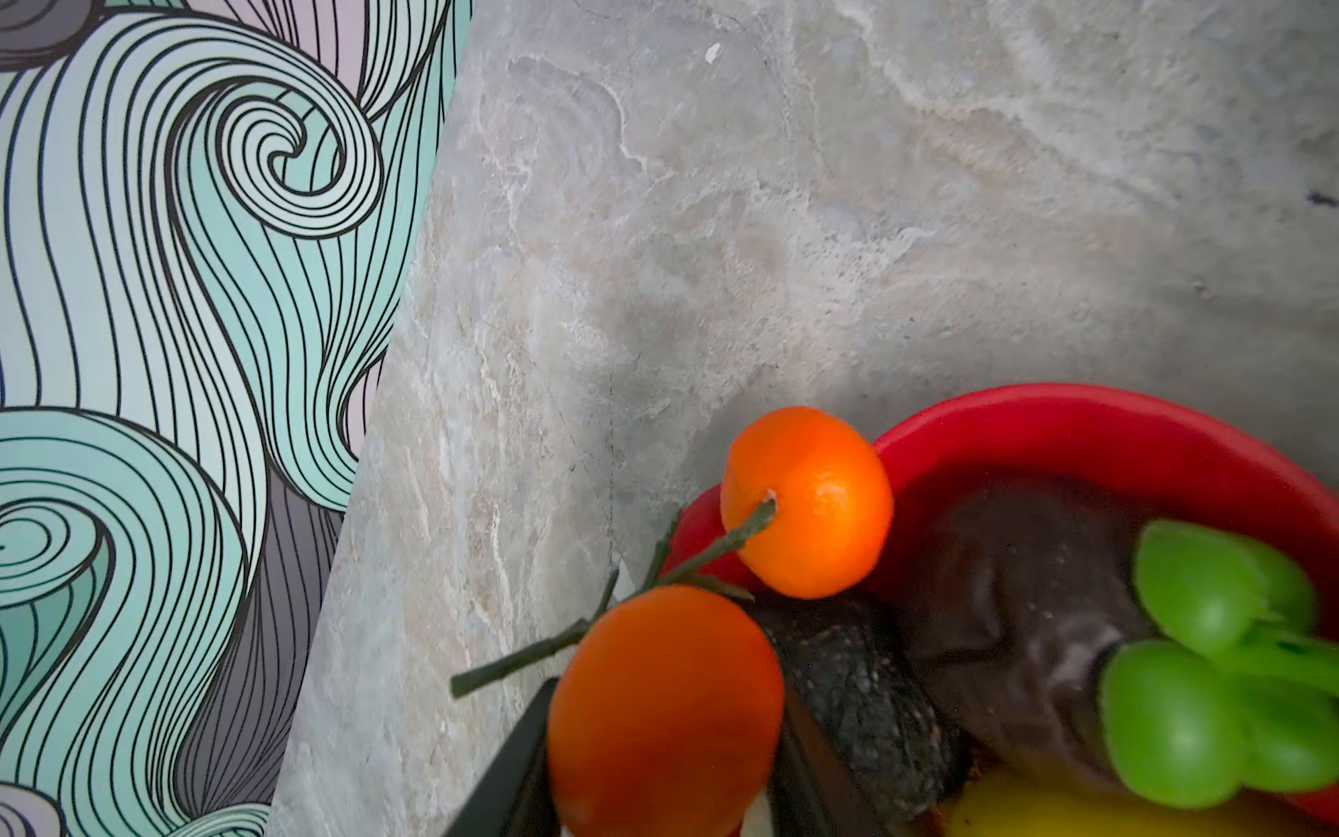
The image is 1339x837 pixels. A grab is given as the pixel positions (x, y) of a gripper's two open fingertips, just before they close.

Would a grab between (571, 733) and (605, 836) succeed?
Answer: No

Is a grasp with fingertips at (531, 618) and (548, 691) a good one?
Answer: Yes

